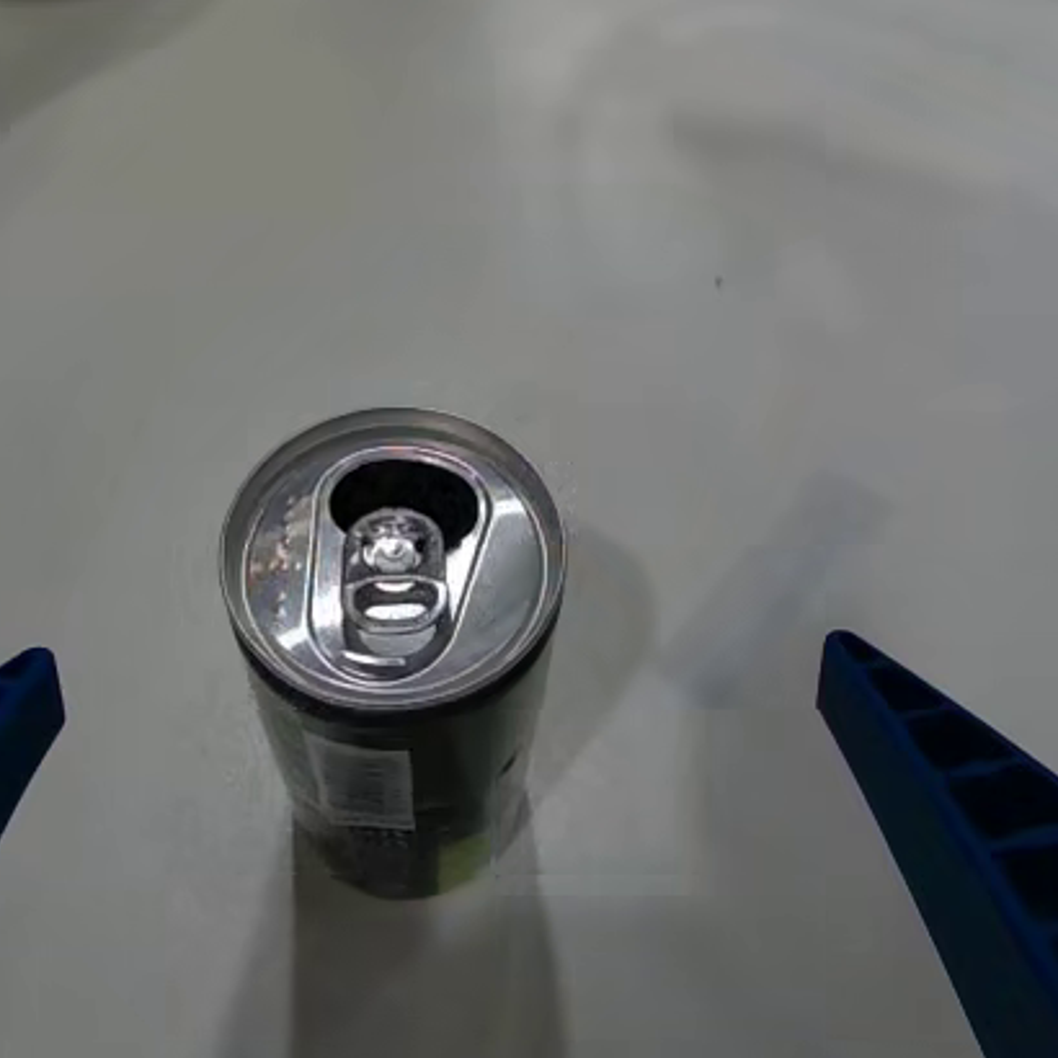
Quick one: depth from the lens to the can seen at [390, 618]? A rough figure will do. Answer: About 15 centimeters
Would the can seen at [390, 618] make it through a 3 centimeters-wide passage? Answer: Nope
